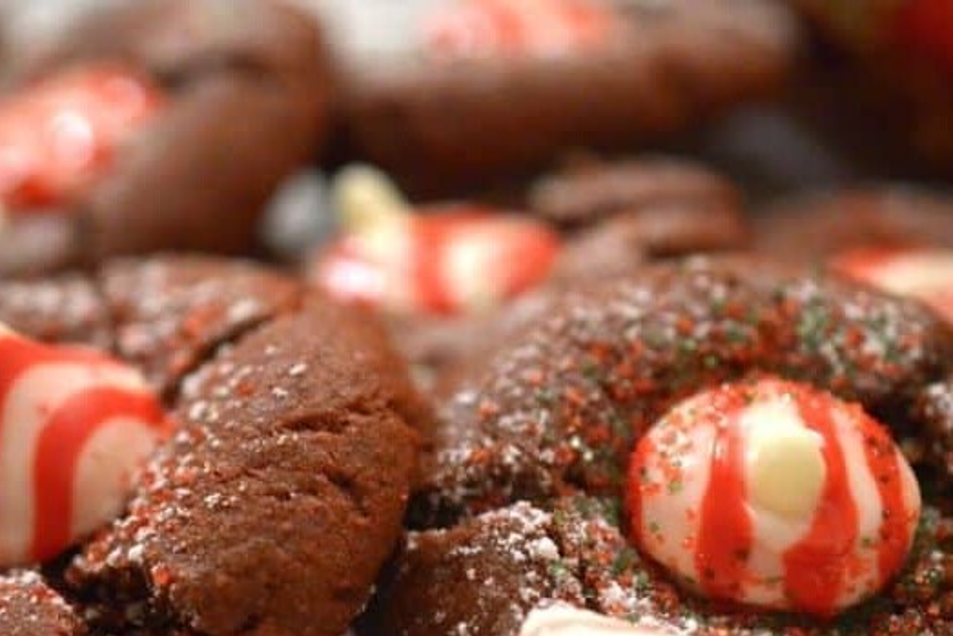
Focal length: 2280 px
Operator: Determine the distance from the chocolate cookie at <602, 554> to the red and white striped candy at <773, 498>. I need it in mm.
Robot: roughly 14 mm
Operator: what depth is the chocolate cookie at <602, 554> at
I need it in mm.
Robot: roughly 172 mm
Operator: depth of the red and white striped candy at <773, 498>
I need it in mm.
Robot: roughly 166 mm
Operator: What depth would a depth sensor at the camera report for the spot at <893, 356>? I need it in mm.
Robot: roughly 180 mm
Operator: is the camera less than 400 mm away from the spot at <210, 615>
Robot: yes
